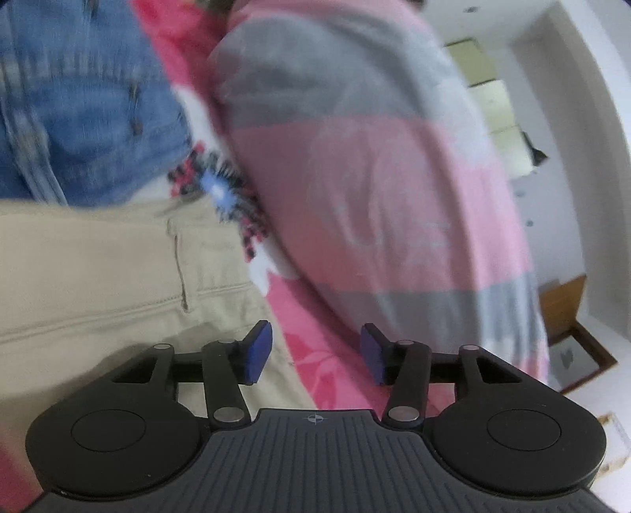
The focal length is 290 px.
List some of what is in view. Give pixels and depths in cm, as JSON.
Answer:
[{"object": "pink bedsheet", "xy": [316, 355], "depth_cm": 31.1}, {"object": "khaki trousers", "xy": [98, 276], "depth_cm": 9.5}]

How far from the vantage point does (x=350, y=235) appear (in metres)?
0.288

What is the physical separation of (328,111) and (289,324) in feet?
0.684

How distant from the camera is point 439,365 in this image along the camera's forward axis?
0.092 meters

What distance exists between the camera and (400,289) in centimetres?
30.7

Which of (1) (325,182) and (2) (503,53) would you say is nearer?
(1) (325,182)

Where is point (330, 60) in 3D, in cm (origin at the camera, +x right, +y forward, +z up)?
(1.4, 24.8, 19.9)

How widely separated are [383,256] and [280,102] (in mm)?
184

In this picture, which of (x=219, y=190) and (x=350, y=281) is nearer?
(x=219, y=190)

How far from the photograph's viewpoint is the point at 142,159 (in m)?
0.135

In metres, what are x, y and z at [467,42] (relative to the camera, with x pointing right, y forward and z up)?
(1.075, 1.468, 1.540)

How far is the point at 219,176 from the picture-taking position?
10.00 inches

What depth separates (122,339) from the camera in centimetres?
9.8

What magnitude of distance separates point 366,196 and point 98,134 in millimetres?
228

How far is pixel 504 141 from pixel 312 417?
7.095ft

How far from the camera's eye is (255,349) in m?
0.110

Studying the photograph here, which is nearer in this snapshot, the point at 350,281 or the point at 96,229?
the point at 96,229

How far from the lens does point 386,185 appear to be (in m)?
0.268
